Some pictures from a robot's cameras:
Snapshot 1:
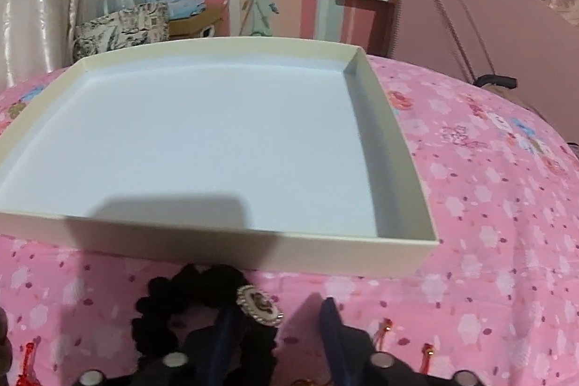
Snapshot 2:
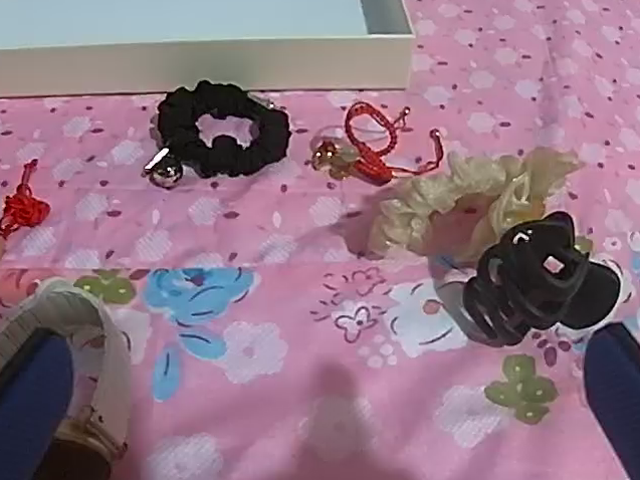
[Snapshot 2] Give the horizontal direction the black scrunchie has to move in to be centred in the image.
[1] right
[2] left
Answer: 1
